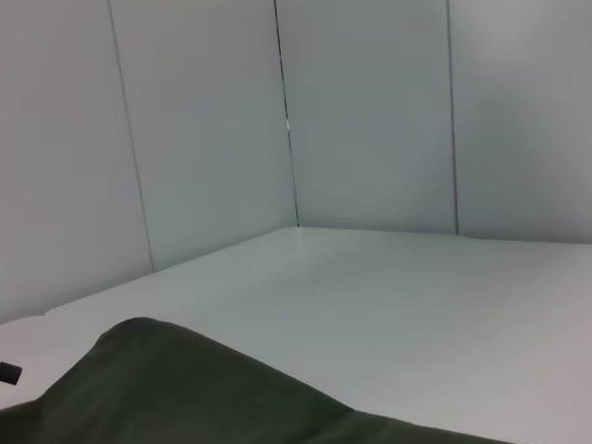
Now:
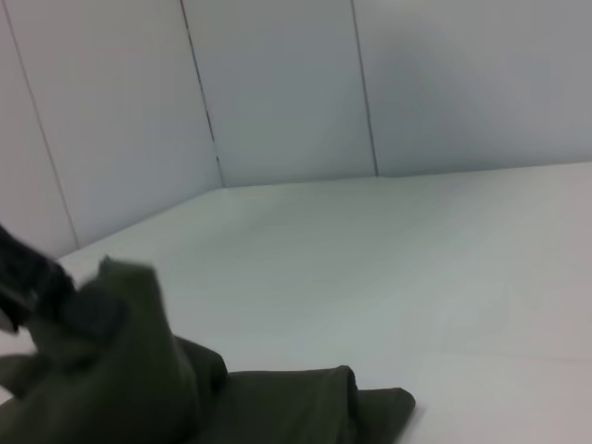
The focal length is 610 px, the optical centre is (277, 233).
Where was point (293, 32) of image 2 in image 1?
[387, 83]
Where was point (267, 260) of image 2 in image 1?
[337, 312]
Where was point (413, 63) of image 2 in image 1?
[509, 125]
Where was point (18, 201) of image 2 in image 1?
[104, 221]
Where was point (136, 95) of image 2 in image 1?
[226, 129]
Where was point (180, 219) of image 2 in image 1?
[253, 255]
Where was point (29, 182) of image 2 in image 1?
[117, 204]
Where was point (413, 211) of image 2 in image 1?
[495, 280]
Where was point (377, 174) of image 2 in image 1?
[457, 233]
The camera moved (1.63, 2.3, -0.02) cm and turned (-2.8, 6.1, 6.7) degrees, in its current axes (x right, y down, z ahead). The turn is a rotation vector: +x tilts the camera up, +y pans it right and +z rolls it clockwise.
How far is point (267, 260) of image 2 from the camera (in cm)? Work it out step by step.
In image 1: (337, 312)
Lens distortion: small
Corrected for the turn = (337, 312) rotated by (2.8, -6.1, -6.7) degrees = (279, 278)
Parallax in y = 278 - 260 = 18 px
Pixels from centre = 278 - 233 = 45 px
Depth = (focal length * move down - pixels from centre * move ahead) / parallax = (610 * 2.3 - 45 * (-0.02)) / 18 = (1403 - (-0.9)) / 18 = 1403.9 / 18 = 78.0 cm
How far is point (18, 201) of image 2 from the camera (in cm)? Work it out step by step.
In image 1: (104, 221)
Lens distortion: small
Corrected for the turn = (104, 221) rotated by (2.8, -6.1, -6.7) degrees = (29, 215)
Parallax in y = 215 - 201 = 14 px
Pixels from centre = 215 - 233 = -18 px
Depth = (focal length * move down - pixels from centre * move ahead) / parallax = (610 * 2.3 - (-18) * (-0.02)) / 14 = (1403 - 0.36) / 14 = 1402.64 / 14 = 100.2 cm
